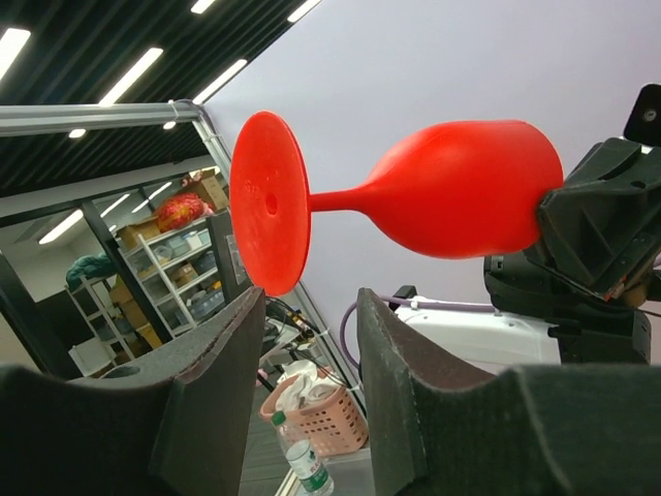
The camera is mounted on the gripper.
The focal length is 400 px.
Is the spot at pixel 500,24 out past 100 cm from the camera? Nope.
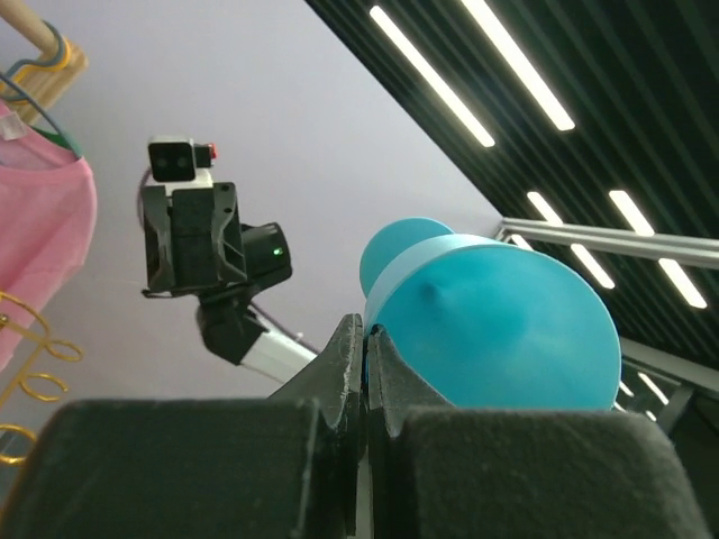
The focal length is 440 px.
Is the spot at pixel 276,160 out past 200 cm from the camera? Nope.
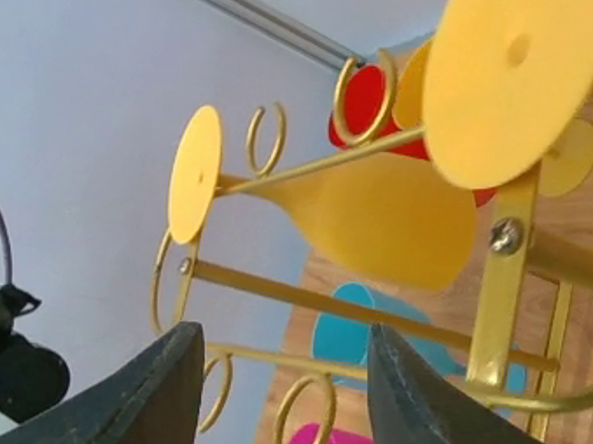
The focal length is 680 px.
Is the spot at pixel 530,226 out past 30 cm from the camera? Nope.
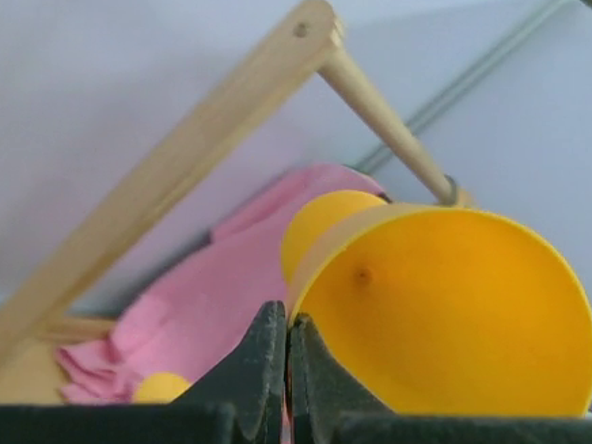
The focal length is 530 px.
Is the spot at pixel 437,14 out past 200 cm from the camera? Nope.
